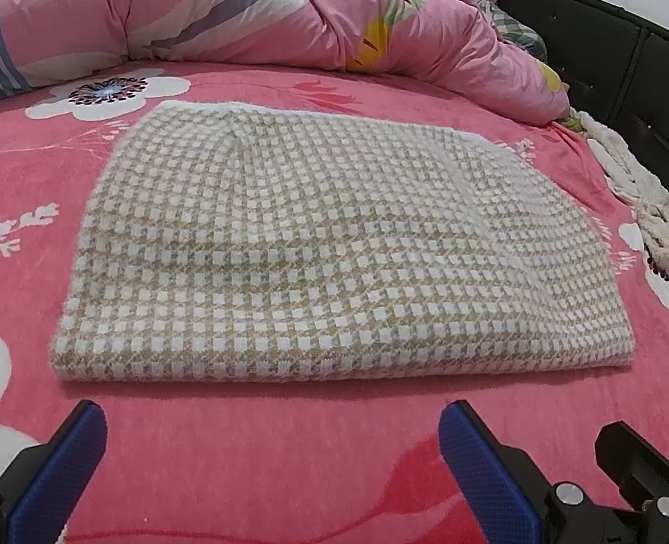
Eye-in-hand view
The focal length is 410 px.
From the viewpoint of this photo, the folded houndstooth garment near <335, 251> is 26.6 cm away.
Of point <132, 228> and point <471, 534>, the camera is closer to point <471, 534>.
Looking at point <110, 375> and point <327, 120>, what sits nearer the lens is point <110, 375>.
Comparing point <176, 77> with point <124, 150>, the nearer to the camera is point <124, 150>.
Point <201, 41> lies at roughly 62.2 cm from the camera.
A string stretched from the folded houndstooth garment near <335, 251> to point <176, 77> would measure 51.6 cm.
